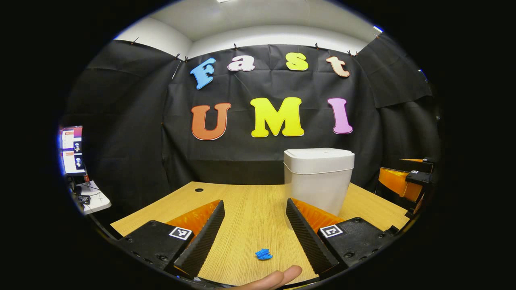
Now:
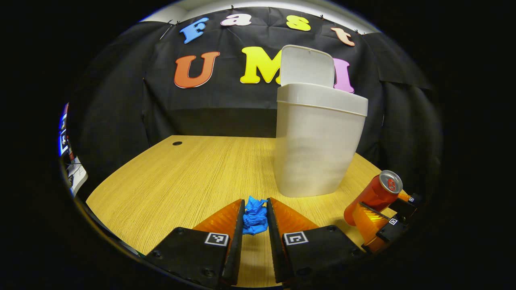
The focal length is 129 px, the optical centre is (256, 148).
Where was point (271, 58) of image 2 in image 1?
[277, 109]
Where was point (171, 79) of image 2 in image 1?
[189, 129]
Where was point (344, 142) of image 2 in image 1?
[335, 193]
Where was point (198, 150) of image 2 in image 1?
[219, 198]
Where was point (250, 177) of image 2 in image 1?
[266, 221]
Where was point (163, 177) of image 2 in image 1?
hidden
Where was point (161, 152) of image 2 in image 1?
[185, 196]
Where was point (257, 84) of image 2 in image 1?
[266, 138]
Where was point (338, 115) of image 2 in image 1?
[329, 175]
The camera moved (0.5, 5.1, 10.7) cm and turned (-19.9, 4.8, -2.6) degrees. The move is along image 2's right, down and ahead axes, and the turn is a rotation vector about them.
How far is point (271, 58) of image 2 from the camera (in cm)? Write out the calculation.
Match in image 1: (277, 109)
Lens distortion: too large to triangulate
Depth by eye ≈ 56.8 cm
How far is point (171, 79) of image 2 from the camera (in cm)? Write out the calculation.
Match in image 1: (189, 129)
Lens distortion: too large to triangulate
Depth by eye ≈ 54.1 cm
